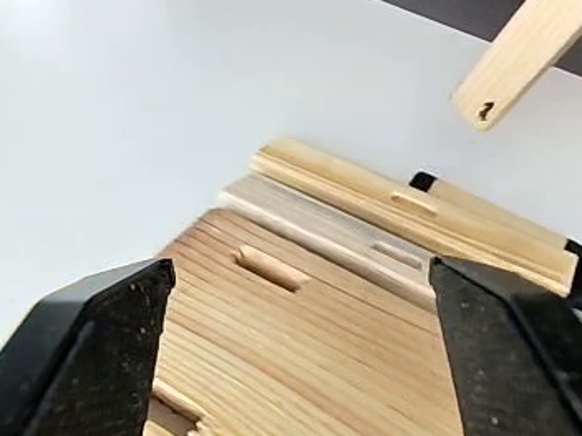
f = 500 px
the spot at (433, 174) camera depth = 38.7 cm
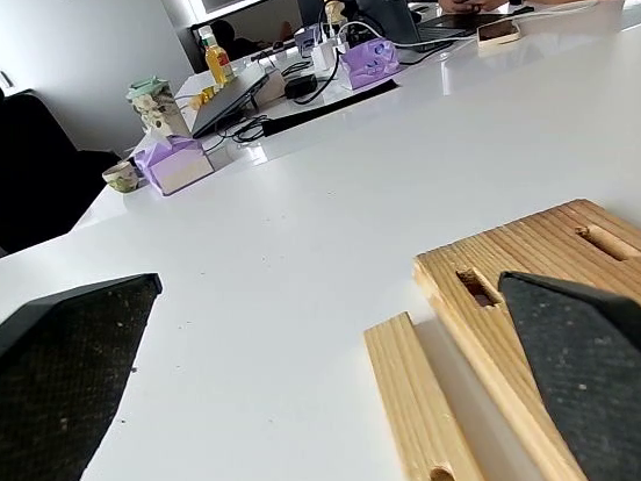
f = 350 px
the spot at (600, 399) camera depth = 6.0 cm
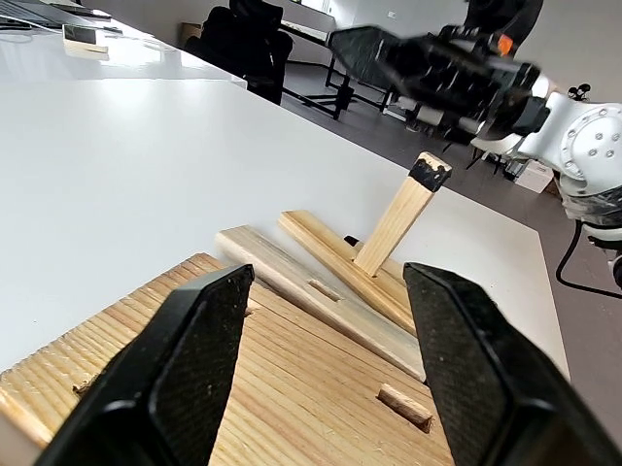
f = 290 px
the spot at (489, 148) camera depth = 24.7 cm
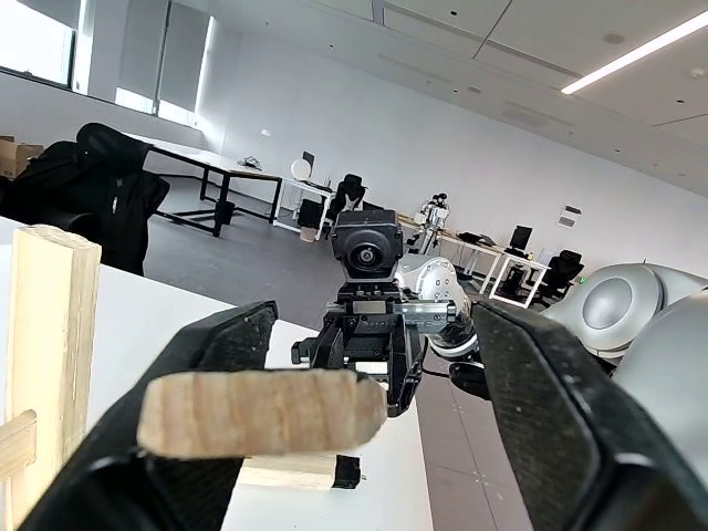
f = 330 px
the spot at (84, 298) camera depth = 17.9 cm
